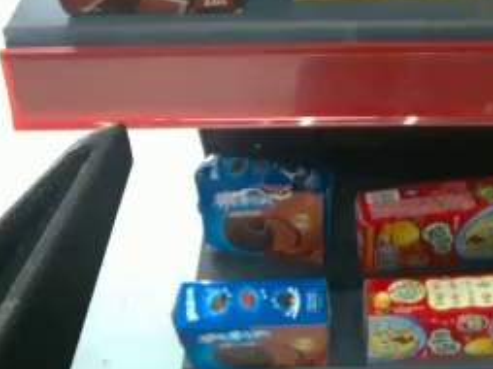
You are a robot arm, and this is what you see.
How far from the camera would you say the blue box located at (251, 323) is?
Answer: Depth: 52.0 centimetres.
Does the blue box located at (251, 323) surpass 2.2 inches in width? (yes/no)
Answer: yes
